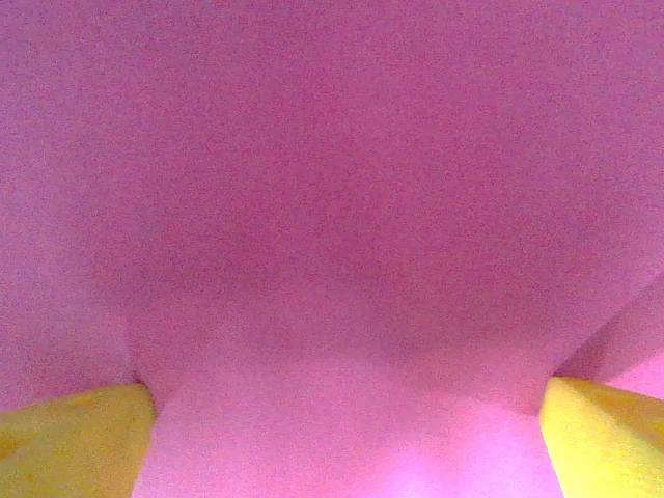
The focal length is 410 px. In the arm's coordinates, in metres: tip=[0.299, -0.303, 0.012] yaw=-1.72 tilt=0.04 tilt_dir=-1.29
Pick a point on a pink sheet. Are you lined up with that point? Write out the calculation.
Pink sheet: pixel (342, 223)
Spot straight below the gripper: (342, 402)
Gap right in the image ≈ 0.000 m
Gap up in the image ≈ 0.046 m
Image right, in the arm's axes = (cos(yaw), sin(yaw)) = (cos(-1.72), sin(-1.72)) = (-0.149, -0.989)
Image up, in the arm's axes = (-sin(yaw), cos(yaw)) = (0.989, -0.149)
Move = gap right × image right + gap up × image up = 0.000 × (-0.149, -0.989) + 0.046 × (0.989, -0.149) = (0.045, -0.007) m
New position = tip + move = (0.299, -0.303) + (0.045, -0.007) = (0.344, -0.310) m
Distance to move = √(0.045² + (-0.007)²) = 0.046 m
Lined up (within 0.02 m)? 0.046 ≥ 0.02, so no
